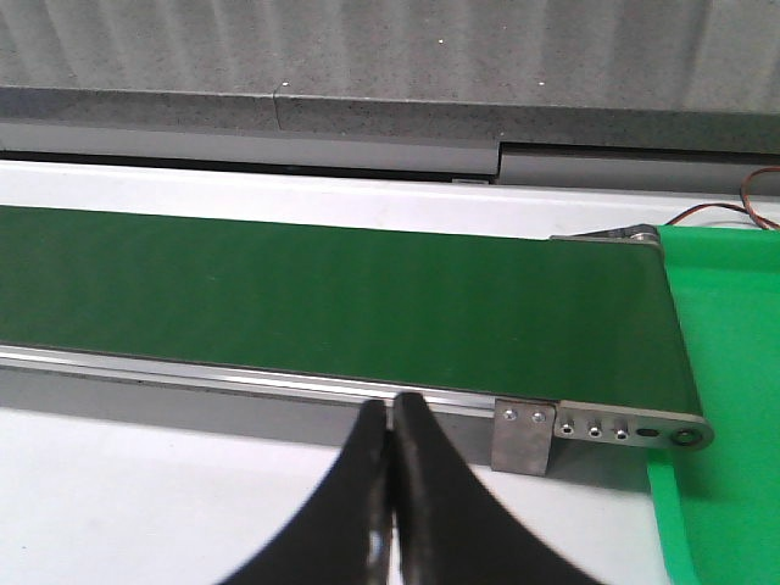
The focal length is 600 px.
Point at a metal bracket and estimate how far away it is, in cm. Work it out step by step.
Pixel: (521, 421)
Opposite edges: (493, 435), (552, 439)
Span in the image = sqrt((552 - 493)**2 + (439 - 435)**2) = 59 px
Real span ~ 3.3 cm
Depth = focal length * real span / span in the image = 600 * 3.3 / 59 = 33.6 cm
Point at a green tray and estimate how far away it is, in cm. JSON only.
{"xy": [716, 494], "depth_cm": 36.2}
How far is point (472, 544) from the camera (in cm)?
6.6
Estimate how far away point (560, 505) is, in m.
0.367
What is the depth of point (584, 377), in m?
0.348
